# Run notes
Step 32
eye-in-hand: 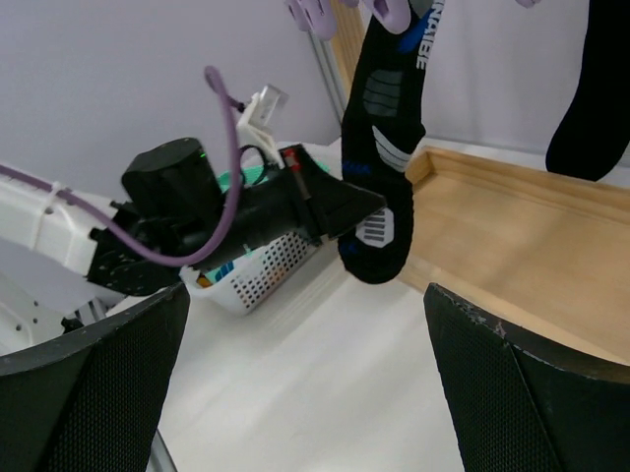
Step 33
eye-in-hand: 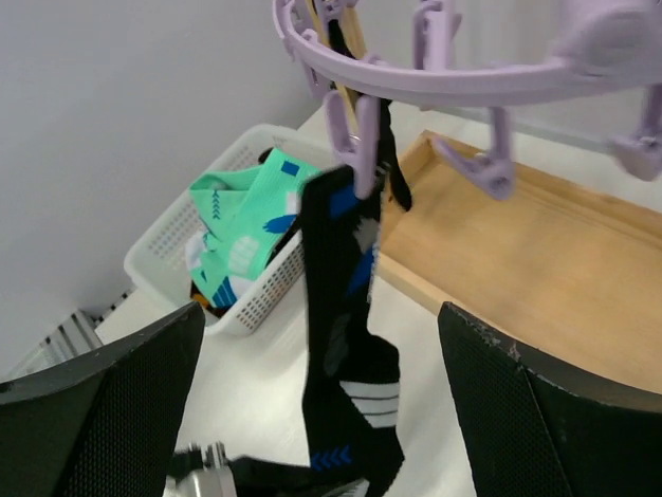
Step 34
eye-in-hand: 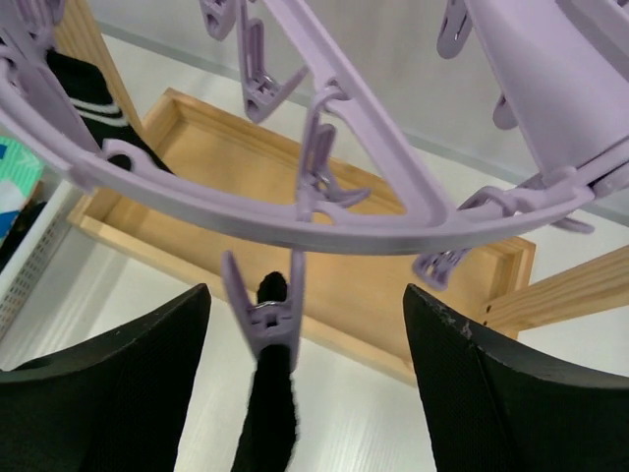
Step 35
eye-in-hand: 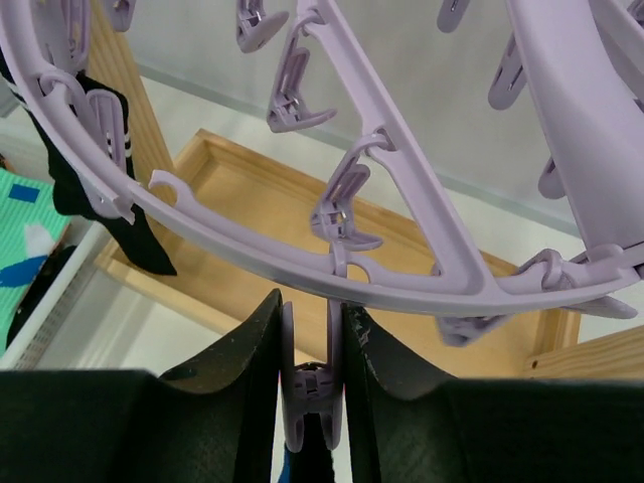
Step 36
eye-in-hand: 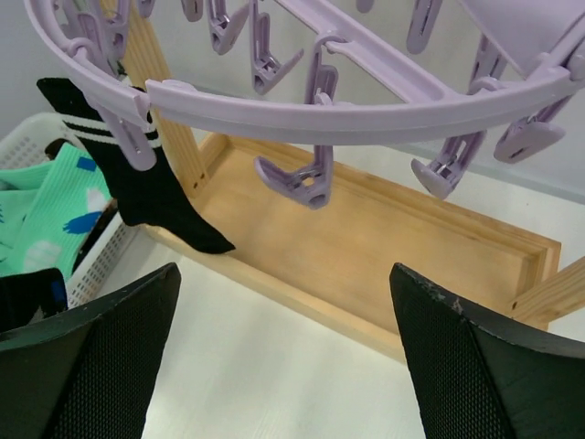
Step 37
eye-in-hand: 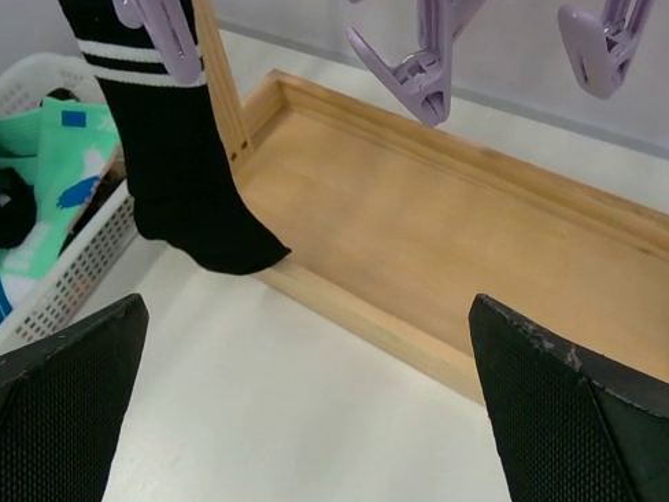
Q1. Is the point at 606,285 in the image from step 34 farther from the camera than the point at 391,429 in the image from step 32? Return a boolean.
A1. false

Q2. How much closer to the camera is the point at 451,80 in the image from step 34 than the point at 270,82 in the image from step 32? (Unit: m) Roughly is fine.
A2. 0.34 m

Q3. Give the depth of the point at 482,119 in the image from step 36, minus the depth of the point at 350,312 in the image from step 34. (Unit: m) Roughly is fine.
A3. -0.39 m

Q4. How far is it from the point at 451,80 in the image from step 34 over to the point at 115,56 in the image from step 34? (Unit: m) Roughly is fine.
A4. 0.54 m

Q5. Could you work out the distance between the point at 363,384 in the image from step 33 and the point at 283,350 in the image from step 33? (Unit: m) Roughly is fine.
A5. 0.26 m

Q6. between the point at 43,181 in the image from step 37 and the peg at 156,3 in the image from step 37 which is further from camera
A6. the point at 43,181 in the image from step 37

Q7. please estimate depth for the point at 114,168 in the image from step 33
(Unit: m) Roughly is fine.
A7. 0.73 m

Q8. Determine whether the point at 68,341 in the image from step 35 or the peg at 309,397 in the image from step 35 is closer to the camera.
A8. the peg at 309,397 in the image from step 35

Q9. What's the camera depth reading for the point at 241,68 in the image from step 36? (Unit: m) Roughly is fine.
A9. 0.69 m

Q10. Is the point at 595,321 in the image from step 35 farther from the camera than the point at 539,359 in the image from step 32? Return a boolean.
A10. true

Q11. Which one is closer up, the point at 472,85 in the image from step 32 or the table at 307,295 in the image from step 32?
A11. the table at 307,295 in the image from step 32

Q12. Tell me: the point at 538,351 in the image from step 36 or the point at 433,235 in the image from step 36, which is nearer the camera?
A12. the point at 538,351 in the image from step 36

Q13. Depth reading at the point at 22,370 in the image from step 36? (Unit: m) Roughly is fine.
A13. 0.06 m

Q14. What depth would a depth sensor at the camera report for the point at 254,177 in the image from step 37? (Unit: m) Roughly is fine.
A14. 0.64 m

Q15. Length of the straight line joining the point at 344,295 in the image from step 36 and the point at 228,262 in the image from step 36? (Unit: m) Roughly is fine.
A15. 0.17 m

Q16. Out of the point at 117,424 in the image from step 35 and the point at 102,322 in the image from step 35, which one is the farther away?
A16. the point at 102,322 in the image from step 35

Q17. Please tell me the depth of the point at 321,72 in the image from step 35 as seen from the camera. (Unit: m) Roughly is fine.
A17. 0.57 m

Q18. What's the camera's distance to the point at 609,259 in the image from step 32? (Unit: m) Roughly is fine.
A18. 0.45 m

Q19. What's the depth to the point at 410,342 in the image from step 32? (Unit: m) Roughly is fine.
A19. 0.46 m

